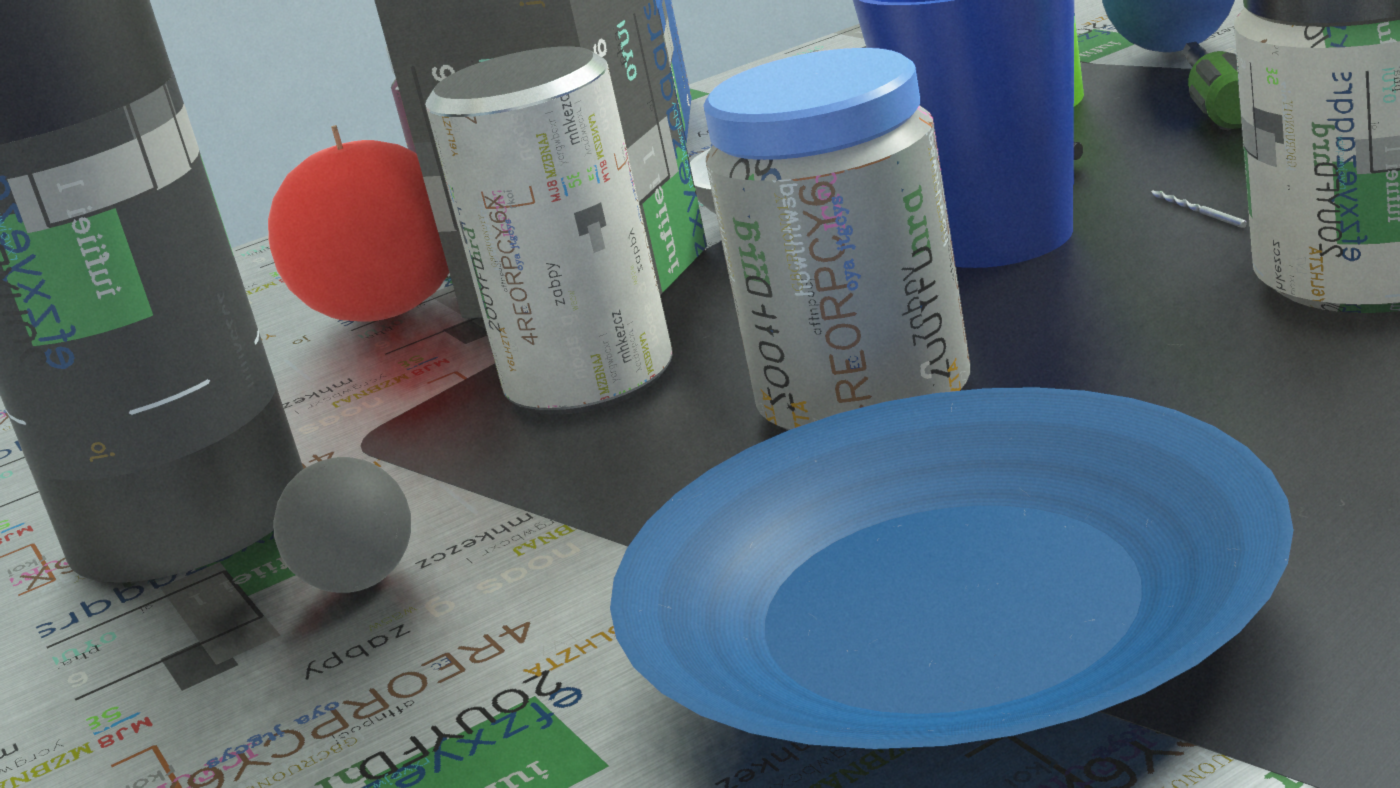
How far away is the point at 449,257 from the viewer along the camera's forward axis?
30.21 inches

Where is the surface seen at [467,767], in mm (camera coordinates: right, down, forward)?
(-61, 99, 479)

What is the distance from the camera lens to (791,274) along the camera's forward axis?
0.576 metres

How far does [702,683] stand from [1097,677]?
0.322 feet

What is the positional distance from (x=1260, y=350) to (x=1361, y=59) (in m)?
0.099

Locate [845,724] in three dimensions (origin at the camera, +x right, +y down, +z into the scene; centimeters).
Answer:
(3.5, 8.1, 44.3)

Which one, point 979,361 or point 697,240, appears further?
point 697,240

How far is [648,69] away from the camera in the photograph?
0.748 metres

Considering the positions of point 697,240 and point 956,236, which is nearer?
point 956,236

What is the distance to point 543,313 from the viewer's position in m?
0.647

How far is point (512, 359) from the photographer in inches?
26.13

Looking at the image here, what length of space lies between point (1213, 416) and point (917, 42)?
189 millimetres

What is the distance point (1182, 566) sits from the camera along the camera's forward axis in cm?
48.0

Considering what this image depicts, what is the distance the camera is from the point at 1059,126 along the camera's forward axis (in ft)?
2.284

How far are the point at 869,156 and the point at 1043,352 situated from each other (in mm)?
117

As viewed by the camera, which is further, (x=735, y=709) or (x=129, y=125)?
(x=129, y=125)

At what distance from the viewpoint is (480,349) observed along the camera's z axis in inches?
29.34
